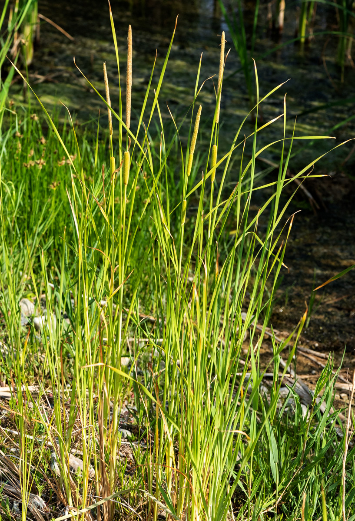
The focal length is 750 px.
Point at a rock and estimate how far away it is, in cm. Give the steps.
Position in the image: (72, 464)
Edges: (50, 460), (94, 470)
Size in pixels = √((94 − 50)² + (470 − 460)²) = 45 px
Physical size ≈ 9.1 cm
Depth = focal length × physical size ÷ size in pixels = 750 × 9.1 ÷ 45 = 151.7 cm
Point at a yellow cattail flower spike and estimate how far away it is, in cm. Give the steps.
Position in the image: (194, 140)
Edges: (187, 176), (200, 104)
Size in pixels = √((200 − 187)² + (176 − 104)²) = 73 px
Physical size ≈ 10.9 cm
Depth = focal length × physical size ÷ size in pixels = 750 × 10.9 ÷ 73 = 112.0 cm
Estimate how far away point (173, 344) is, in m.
1.227
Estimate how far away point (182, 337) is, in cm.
123.6
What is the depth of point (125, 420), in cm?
178.0
